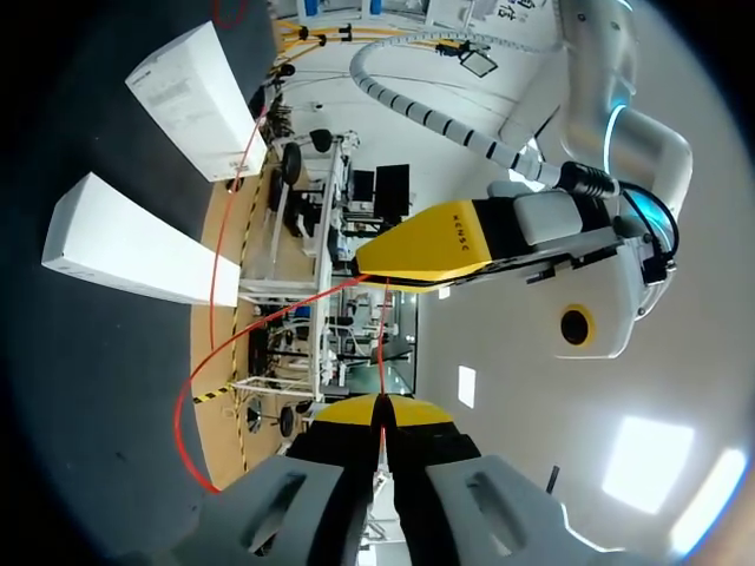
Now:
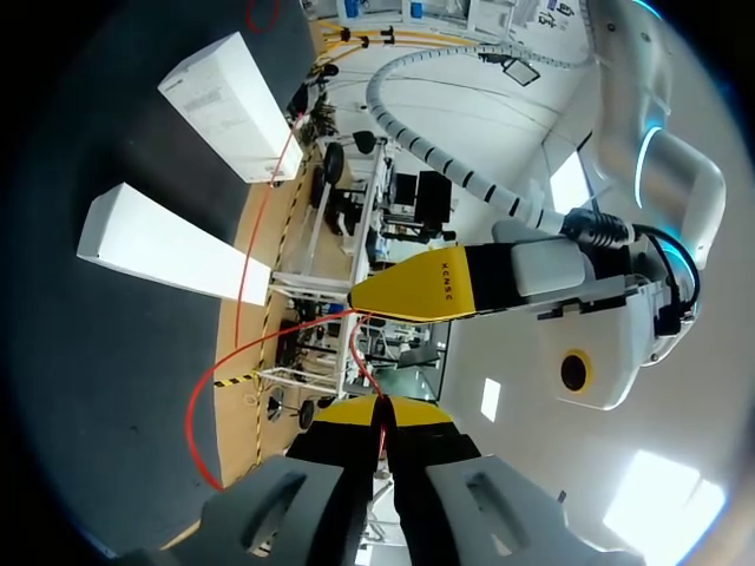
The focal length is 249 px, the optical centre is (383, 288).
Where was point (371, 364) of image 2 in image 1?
[344, 364]
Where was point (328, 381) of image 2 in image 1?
[303, 385]
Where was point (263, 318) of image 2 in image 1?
[231, 328]
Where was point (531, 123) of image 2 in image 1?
[488, 113]
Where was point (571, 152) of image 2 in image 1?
[529, 139]
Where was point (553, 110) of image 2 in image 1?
[510, 99]
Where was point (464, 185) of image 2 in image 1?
[464, 143]
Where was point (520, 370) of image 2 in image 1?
[493, 355]
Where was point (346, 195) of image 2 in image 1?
[304, 196]
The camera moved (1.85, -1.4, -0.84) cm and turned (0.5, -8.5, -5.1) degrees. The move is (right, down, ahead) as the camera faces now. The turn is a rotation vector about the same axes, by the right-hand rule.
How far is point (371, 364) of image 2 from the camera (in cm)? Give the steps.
Same point in image 1: (344, 364)
Lens distortion: small
Without the rotation = (344, 364) rotated by (-0.5, 8.5, 5.1) degrees = (375, 363)
Disparity in x = 375 − 371 = 4 px, too small to triangulate
Depth by eye ≈ 219.2 cm
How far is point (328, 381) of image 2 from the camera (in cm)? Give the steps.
Same point in image 1: (303, 385)
Lens distortion: too large to triangulate
Depth by eye ≈ 206.9 cm
